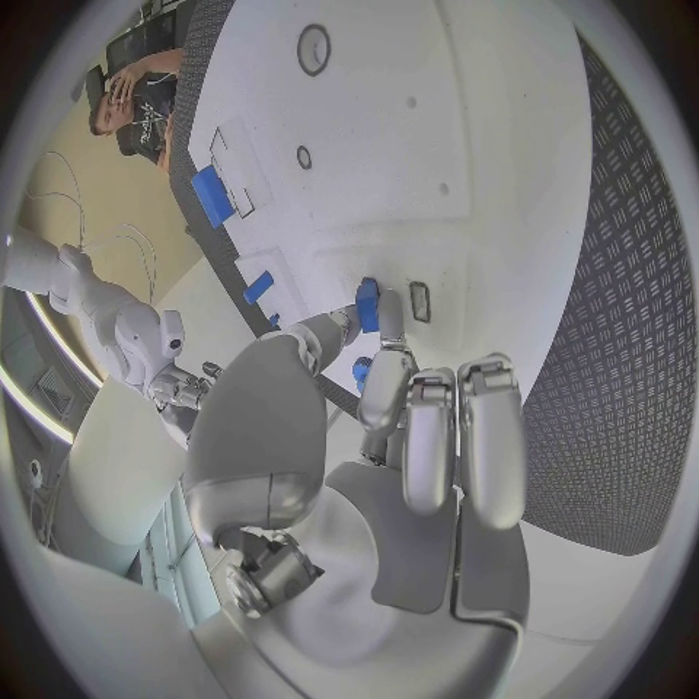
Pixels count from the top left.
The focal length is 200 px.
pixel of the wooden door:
no wooden door in this image
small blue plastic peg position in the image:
(366, 306)
